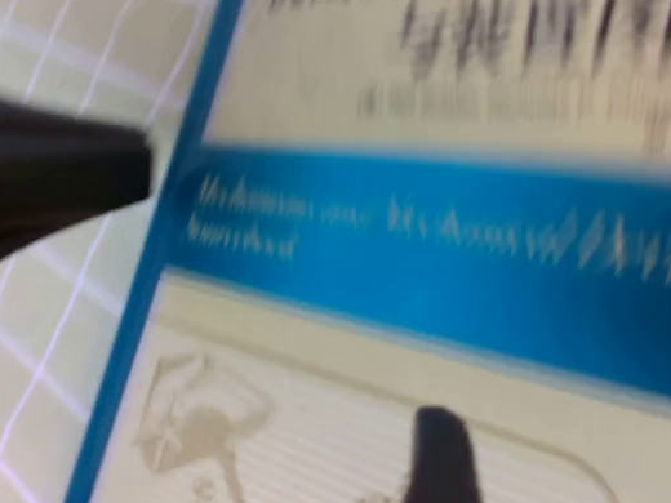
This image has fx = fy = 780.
Query: Guess how far the surface at (568, 484) is from the lens. Reply in plain English.
Result: Looking through the camera, the surface at (568, 484) is about 17.2 cm away.
Query: What is the distance between the camera and the surface at (501, 375)? Reply in plain English.
Result: The distance from the camera to the surface at (501, 375) is 18.5 cm.
Query: If I'm looking through this camera, how far away is the surface at (656, 299)? Reply in plain English.
Result: The estimated depth of the surface at (656, 299) from the camera is 16.9 cm.
Query: Who's closer to the camera, the surface at (138, 116) or the surface at (585, 116)? Reply in plain English.
Result: Comparing the surface at (138, 116) and the surface at (585, 116), the smaller distance from the camera belongs to the surface at (585, 116).
Query: I want to know how far the surface at (480, 301) is from the camera. Reply in plain English.
Result: Measured from the camera, the surface at (480, 301) is 19.2 cm away.
